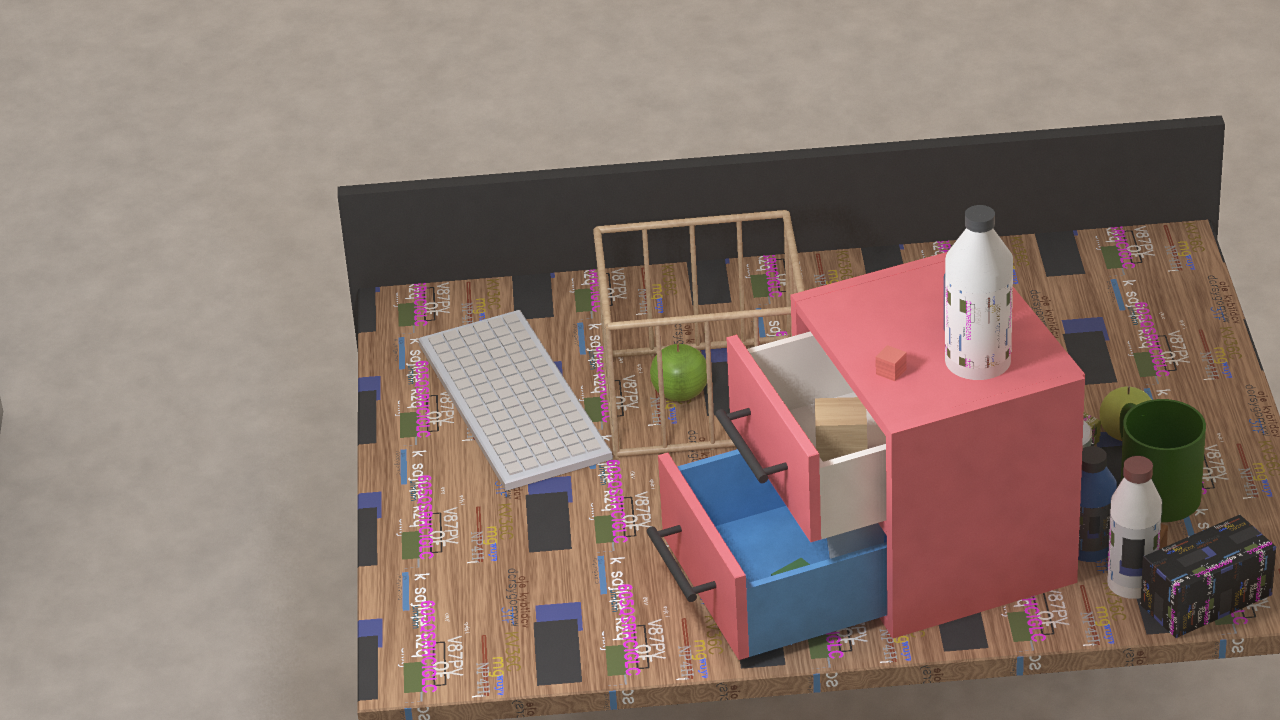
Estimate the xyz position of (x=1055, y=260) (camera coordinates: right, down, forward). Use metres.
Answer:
(0.506, -0.121, 4.046)

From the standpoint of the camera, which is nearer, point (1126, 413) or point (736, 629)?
point (736, 629)

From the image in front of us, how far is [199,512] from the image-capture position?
4.715m

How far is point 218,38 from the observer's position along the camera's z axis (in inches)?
225.40

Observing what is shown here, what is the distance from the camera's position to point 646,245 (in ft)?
12.592

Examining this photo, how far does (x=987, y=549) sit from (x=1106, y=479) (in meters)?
0.160

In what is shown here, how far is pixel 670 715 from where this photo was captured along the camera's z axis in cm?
433.6

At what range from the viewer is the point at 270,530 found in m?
4.675

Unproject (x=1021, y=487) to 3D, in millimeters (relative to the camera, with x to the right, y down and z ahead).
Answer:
(398, 133, 3465)

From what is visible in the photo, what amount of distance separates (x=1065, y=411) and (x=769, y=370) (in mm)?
331

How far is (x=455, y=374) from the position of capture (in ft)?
12.792

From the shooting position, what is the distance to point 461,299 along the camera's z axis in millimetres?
4045

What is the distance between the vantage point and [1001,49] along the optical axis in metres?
5.569

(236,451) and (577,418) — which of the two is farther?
(236,451)

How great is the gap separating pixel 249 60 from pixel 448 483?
2.054 metres

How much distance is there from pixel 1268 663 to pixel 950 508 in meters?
1.069

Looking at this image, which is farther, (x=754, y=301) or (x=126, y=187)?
(x=126, y=187)
